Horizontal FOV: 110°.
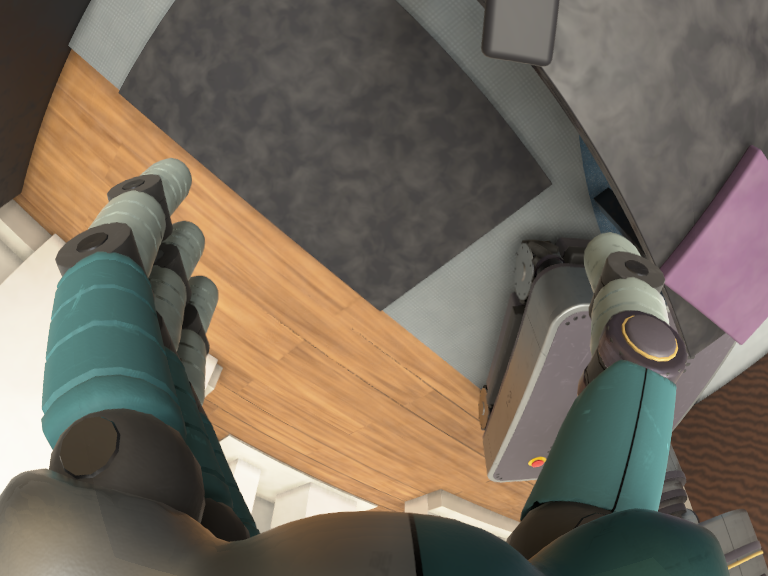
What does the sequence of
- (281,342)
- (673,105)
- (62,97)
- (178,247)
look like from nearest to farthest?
(178,247) < (673,105) < (62,97) < (281,342)

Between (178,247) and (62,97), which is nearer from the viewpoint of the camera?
(178,247)

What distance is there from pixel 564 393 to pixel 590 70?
645mm

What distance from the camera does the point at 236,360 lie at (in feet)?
3.767

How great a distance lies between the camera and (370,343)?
1.082 m

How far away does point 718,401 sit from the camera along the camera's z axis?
3.794 feet

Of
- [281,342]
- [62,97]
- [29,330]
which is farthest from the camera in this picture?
[281,342]

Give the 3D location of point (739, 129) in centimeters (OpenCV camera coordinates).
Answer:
(38.3, -17.1, 28.3)

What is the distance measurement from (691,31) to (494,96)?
45.6 centimetres

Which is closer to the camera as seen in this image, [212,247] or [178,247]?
[178,247]

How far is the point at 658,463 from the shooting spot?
82mm

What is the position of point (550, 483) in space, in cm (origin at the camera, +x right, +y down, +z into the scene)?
(4.2, 5.0, 8.7)

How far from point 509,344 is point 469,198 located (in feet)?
1.140

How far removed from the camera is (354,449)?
1423 millimetres

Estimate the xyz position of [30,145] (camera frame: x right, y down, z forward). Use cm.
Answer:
(-92.4, -37.2, 70.2)

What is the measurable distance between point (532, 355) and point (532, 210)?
0.312 m

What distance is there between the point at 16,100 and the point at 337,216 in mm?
797

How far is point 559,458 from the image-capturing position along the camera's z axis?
0.094m

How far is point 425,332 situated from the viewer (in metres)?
1.022

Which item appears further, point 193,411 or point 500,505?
point 500,505

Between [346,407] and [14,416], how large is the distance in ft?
3.213

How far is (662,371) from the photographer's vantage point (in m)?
0.106

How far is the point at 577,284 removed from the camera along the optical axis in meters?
0.651
